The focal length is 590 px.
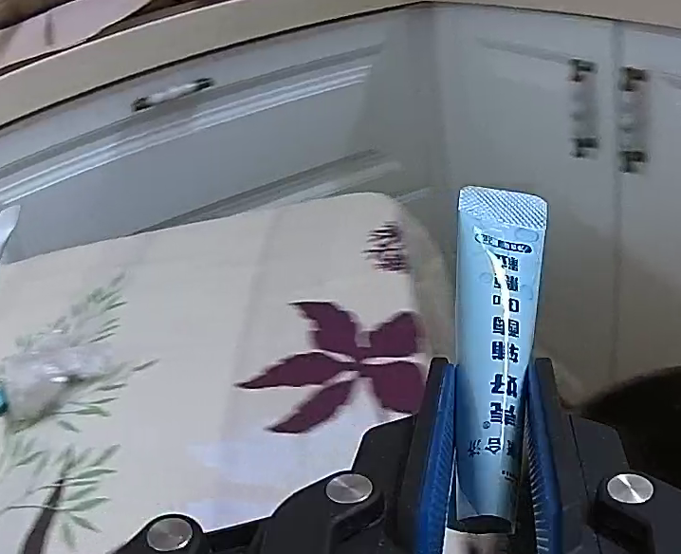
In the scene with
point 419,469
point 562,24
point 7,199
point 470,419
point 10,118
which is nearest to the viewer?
point 419,469

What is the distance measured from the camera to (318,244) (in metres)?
0.47

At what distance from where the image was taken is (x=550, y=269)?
32.27 inches

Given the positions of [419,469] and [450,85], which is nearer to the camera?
[419,469]

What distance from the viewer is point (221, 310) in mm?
413

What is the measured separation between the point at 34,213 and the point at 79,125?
144 millimetres

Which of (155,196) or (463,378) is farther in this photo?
(155,196)

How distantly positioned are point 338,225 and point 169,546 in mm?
423

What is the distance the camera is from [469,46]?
79.7 centimetres

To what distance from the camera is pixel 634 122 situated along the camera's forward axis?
1.788ft

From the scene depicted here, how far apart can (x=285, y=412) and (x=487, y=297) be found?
0.668 feet

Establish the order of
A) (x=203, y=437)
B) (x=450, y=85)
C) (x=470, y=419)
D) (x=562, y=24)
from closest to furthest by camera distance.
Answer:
(x=470, y=419), (x=203, y=437), (x=562, y=24), (x=450, y=85)

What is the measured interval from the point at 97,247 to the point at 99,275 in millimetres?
70

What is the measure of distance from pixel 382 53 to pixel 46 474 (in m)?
0.77

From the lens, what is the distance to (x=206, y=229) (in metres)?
0.54

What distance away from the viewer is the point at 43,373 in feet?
1.11

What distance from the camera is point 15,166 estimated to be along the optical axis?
2.414 feet

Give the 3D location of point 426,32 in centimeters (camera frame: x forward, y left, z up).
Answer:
(87.7, -12.5, 39.1)

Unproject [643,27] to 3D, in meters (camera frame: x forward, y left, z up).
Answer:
(0.486, -0.291, 0.250)

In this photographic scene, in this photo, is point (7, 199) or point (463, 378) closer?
point (463, 378)

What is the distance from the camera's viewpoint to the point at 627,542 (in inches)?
2.65

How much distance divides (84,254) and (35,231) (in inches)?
12.07

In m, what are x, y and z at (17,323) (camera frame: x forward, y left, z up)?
(0.465, 0.293, -0.045)
